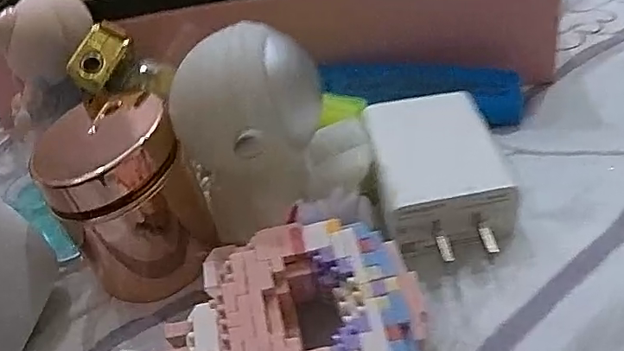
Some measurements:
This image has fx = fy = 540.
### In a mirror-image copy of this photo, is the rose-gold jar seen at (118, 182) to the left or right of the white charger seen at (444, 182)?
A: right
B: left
A: right

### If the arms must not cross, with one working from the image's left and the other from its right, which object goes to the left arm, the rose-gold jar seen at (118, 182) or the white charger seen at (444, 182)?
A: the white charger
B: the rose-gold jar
B: the rose-gold jar

